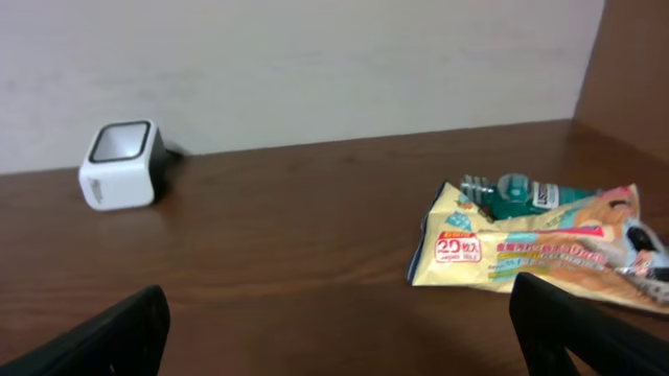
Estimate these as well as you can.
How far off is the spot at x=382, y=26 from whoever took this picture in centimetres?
53.3 centimeters
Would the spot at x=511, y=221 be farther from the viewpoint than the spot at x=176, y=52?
no
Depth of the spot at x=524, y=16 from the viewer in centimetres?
55.1 centimeters
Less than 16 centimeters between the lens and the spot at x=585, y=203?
no
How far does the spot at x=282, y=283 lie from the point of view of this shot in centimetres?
32.8 centimeters
